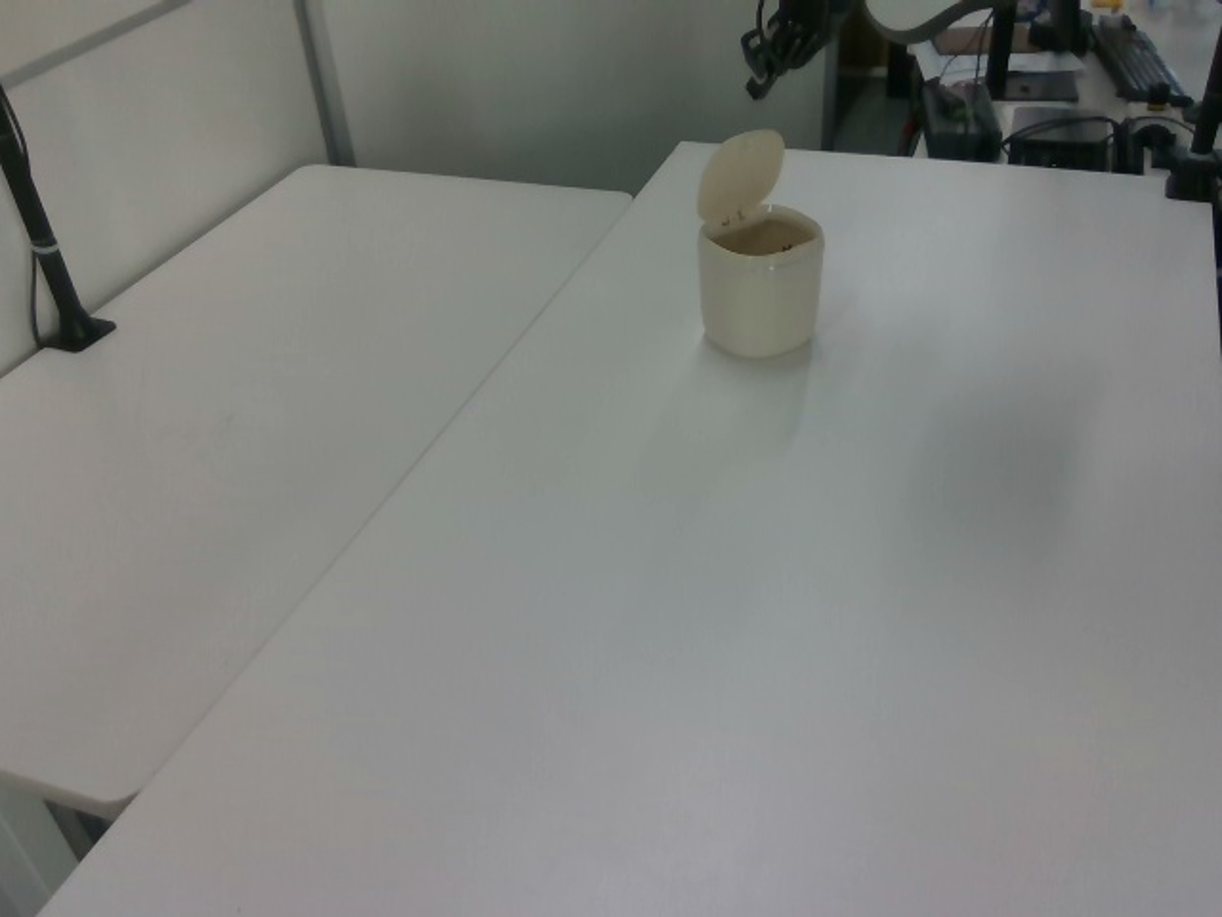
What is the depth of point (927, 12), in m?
0.997
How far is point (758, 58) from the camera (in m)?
1.217
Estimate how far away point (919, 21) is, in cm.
100.6
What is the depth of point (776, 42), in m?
1.213
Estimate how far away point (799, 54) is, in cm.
124.9
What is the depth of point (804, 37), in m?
1.233
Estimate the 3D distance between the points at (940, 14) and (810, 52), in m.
0.291
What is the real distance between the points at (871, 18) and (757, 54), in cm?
19.7
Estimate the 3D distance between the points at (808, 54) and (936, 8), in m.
0.295
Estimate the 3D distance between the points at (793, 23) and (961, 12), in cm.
23.5
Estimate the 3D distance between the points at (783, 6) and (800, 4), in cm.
2.3
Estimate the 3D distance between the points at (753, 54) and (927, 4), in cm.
25.3
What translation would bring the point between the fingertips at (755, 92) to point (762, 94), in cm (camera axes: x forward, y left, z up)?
-1.1, -0.7, -0.6
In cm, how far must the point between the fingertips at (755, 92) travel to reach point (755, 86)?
2.4
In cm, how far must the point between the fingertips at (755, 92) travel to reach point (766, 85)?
2.9
